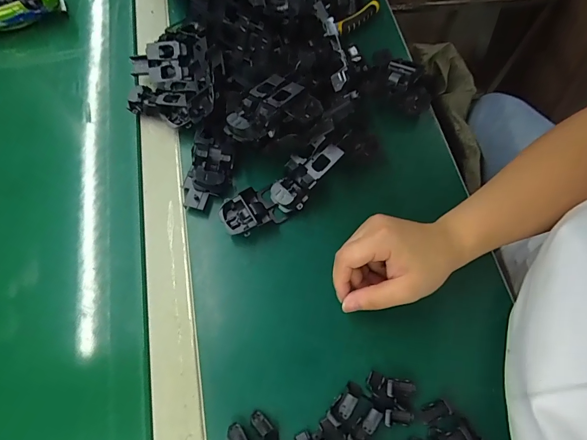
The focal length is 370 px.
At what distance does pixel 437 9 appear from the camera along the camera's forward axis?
0.868 m

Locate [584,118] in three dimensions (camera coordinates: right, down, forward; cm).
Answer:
(26.7, -9.3, 33.7)

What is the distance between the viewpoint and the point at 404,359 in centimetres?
33.2

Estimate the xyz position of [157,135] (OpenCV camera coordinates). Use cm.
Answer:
(-15.4, -9.5, 41.3)

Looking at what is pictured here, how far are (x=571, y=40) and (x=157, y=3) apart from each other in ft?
3.032

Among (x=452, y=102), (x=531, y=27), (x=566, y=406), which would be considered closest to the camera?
(x=566, y=406)

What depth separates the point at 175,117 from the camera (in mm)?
406

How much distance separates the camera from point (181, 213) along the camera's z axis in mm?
367

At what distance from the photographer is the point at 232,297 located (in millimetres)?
345

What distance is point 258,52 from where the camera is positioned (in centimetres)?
38.8

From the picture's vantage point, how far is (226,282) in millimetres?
350

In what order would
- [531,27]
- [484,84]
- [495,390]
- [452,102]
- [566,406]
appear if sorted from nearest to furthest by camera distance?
[566,406] < [495,390] < [452,102] < [531,27] < [484,84]

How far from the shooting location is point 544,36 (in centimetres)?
91.8

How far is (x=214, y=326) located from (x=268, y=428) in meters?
0.096

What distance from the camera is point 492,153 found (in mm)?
683

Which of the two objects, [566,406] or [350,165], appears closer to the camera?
[566,406]

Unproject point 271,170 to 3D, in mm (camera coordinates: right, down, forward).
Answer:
(-23, -51, 379)

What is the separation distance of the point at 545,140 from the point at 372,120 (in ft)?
0.542

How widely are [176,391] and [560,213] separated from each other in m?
0.371

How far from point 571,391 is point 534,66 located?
3.413 ft

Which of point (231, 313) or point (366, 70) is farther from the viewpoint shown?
point (366, 70)

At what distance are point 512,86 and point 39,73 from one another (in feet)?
3.682

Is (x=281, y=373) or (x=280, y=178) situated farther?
(x=280, y=178)
